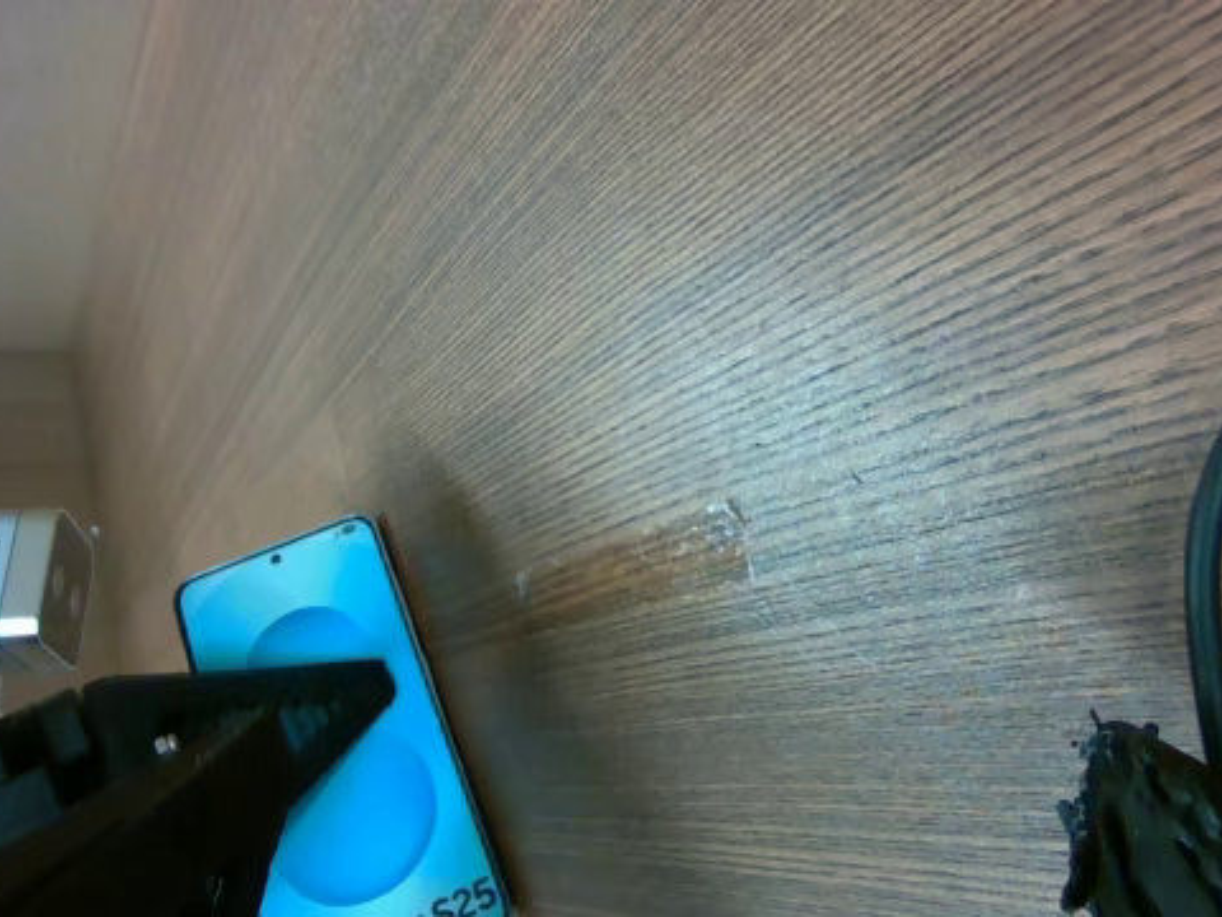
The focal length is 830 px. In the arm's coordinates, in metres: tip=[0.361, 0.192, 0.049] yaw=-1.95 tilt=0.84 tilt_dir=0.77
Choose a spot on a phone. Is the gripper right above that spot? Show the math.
Phone: pixel (380, 849)
Where the gripper would land: (947, 637)
Offset right in the picture ≈ -0.162 m
Offset up in the picture ≈ -0.100 m
Picture right, in the arm's axes = (cos(yaw), sin(yaw)) = (cos(-1.95), sin(-1.95)) = (-0.370, -0.929)
Picture up, in the arm's axes = (-sin(yaw), cos(yaw)) = (0.929, -0.370)
Move = offset right · picture right + offset up · picture up = -0.162 · (-0.370, -0.929) + (-0.100) · (0.929, -0.370) = (-0.033, 0.187) m
Goal = tip + move = (0.361, 0.192) + (-0.033, 0.187) = (0.328, 0.379) m
Length of the move = √((-0.033)² + 0.187²) = 0.190 m
Lined up (within 0.02 m)? 0.190 ≥ 0.02, so no
